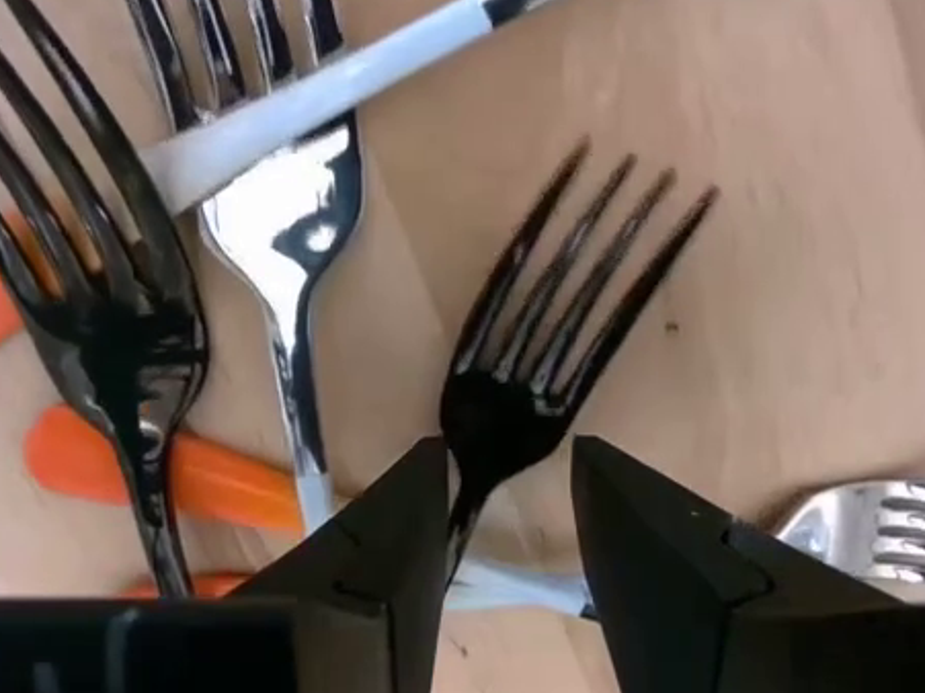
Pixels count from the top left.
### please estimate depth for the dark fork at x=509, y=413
0.107 meters.

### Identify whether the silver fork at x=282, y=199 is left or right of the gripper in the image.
Left.

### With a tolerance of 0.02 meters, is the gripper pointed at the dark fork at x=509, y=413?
Yes.

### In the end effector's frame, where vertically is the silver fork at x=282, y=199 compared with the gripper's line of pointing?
0.042 meters up.

